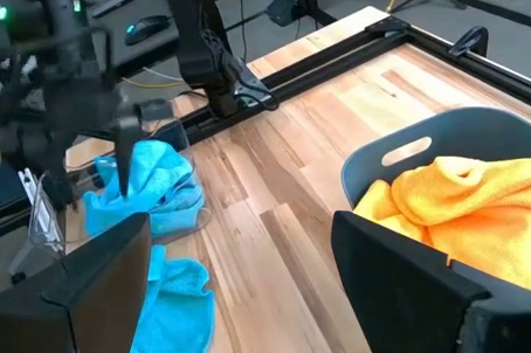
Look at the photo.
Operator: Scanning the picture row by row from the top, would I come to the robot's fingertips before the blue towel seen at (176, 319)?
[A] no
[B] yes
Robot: B
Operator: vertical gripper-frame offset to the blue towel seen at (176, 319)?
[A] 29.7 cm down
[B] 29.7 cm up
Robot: A
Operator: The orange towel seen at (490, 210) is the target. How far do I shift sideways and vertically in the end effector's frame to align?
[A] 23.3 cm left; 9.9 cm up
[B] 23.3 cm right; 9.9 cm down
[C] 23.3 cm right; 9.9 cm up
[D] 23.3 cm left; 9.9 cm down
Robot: B
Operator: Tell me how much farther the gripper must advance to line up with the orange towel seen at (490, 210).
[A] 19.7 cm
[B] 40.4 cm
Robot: A
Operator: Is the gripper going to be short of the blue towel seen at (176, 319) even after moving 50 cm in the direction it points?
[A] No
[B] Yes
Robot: A
